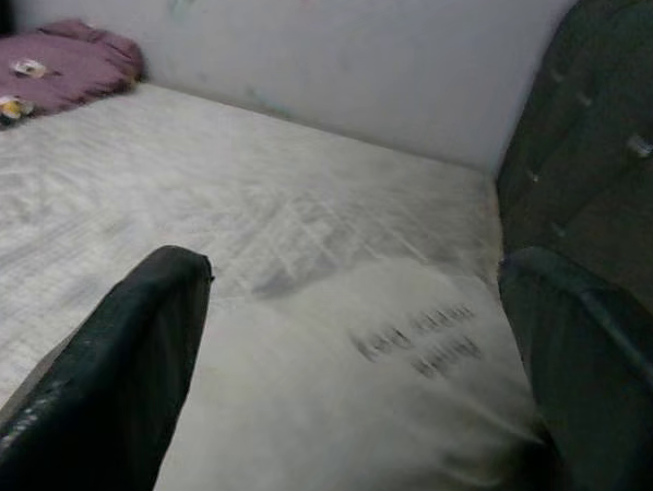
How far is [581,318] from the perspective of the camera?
7.4 cm

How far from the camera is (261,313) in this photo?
462mm

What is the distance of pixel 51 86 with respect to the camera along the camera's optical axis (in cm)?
124.0

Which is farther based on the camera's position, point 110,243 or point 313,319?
point 110,243

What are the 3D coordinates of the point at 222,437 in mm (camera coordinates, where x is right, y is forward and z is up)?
(-77, 331, -141)

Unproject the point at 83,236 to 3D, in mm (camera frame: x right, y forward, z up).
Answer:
(-410, 750, 15)

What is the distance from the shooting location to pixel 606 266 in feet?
1.59

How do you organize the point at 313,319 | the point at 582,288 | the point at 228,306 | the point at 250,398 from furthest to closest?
1. the point at 228,306
2. the point at 313,319
3. the point at 250,398
4. the point at 582,288

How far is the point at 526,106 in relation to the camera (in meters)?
1.13

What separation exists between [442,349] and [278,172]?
733 mm

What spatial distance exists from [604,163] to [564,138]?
0.696 ft

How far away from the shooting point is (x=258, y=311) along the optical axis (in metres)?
0.47

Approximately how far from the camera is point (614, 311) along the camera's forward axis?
2.77 inches

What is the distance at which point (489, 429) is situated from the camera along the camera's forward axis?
40.7cm

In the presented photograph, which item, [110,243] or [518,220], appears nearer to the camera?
[110,243]

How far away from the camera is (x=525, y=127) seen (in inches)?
42.11

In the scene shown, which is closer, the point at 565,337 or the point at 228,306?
the point at 565,337

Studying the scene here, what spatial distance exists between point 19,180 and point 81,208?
162 millimetres

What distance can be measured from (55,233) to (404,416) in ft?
2.17

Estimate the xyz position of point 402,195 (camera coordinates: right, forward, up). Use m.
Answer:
(0.184, 1.083, 0.122)

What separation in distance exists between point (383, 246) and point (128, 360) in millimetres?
829

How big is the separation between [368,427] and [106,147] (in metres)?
0.95

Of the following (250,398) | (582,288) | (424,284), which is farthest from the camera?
(424,284)
